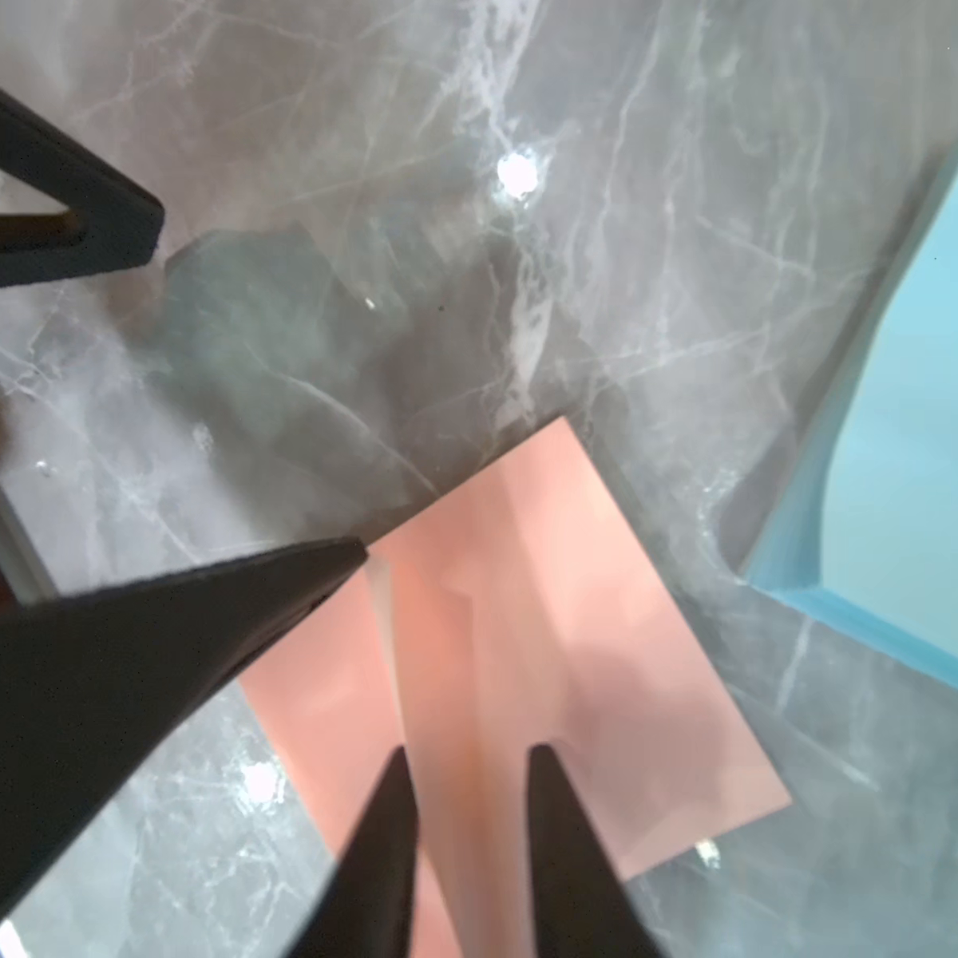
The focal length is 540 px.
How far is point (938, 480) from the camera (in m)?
0.085
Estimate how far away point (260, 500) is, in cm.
12.1
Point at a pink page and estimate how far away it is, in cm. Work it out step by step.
Pixel: (509, 636)
Opposite edges: (318, 823), (677, 609)
Size in pixels = √((677 - 318)² + (823 - 609)²) = 418 px
Actual size ≈ 9.2 cm
Depth = focal length · actual size / size in pixels = 540 · 9.2 / 418 = 11.9 cm
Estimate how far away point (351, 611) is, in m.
0.117
